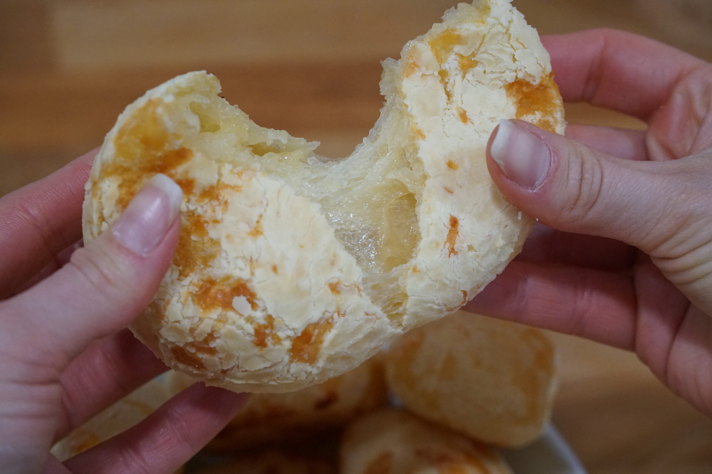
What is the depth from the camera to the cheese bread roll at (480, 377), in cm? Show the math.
Edges: (386, 377), (556, 377)
True size parallel to the image plane ~ 6.2 cm
Apparent size = 556 - 386 = 170 px
Focal length ~ 2190 px
Depth = focal length * true size / apparent size = 2190 * 6.2 / 170 = 79.9 cm
